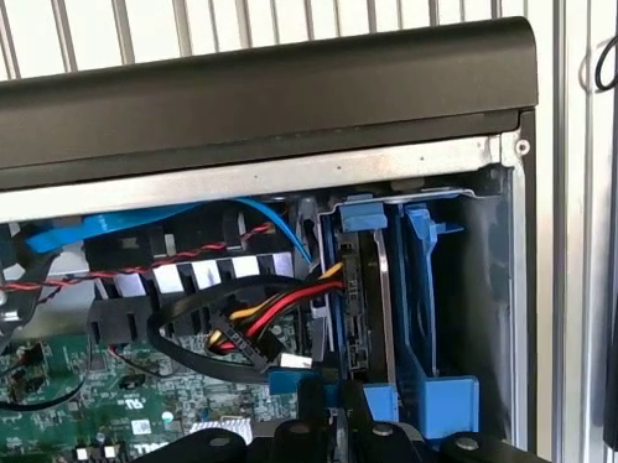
What's the depth to point [462, 34]? Answer: Approx. 0.164 m
How far is point [561, 191] to point [462, 34]? Answer: Approx. 0.226 m
Find how much deeper point [394, 81] is than point [285, 450] in this image. Answer: Approx. 0.067 m
What is the depth value of point [66, 134]? Answer: Approx. 0.165 m
Is point [164, 135] farther from the camera than point [175, 279]? (yes/no) Answer: No
Find the distance between point [561, 191] and the camera. Answer: Approx. 0.348 m
